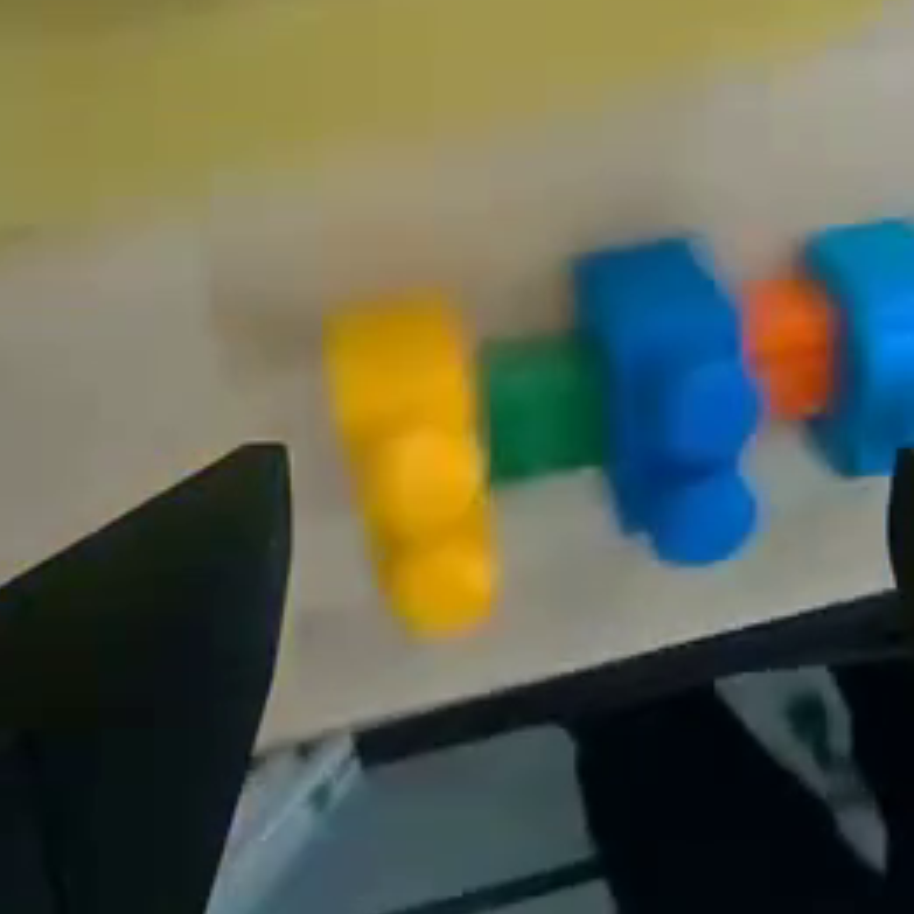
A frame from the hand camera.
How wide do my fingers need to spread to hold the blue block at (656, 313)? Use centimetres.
3.3 cm wide.

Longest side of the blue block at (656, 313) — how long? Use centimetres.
Roughly 7.8 cm at its longest.

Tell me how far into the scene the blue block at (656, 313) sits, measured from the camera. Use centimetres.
It's roughly 25.7 cm from the lens.

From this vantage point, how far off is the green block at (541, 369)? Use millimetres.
I'd say 285 mm.

